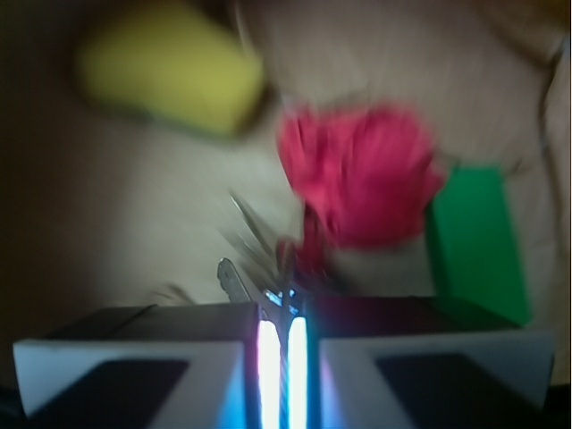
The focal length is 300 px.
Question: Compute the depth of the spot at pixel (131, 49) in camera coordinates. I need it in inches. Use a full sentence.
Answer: The spot at pixel (131, 49) sits 4.1 inches from the camera.

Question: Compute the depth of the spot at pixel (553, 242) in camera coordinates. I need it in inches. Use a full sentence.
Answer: The spot at pixel (553, 242) sits 4.4 inches from the camera.

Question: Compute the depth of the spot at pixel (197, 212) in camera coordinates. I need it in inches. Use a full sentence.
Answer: The spot at pixel (197, 212) sits 5.3 inches from the camera.

